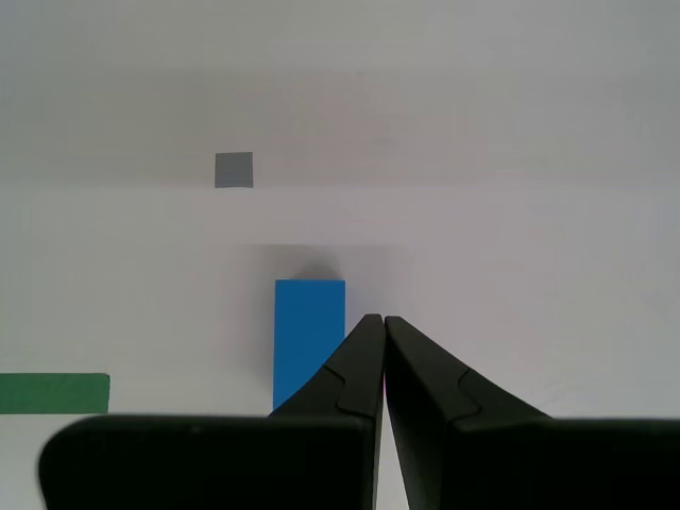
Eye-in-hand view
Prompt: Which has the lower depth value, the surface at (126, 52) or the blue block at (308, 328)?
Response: blue block at (308, 328)

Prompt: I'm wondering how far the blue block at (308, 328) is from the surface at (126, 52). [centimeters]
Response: 23.6

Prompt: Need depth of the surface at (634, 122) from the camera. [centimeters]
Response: 28.3

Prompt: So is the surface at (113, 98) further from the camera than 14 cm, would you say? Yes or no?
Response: yes

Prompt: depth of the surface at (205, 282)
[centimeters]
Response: 27.1

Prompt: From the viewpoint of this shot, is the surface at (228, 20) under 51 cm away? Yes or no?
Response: yes

